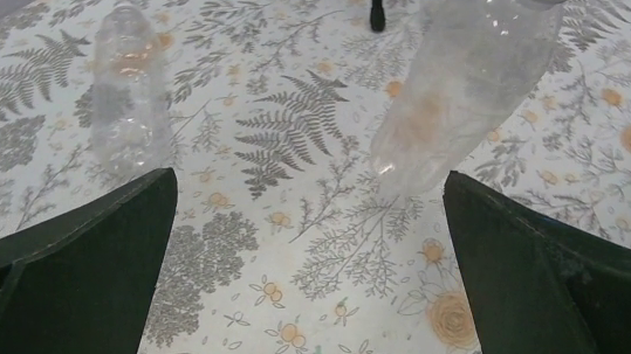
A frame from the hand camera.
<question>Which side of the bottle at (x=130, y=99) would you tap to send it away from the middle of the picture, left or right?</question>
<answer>Right.</answer>
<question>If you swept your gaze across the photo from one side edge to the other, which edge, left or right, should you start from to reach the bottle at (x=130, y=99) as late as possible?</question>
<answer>Right.</answer>
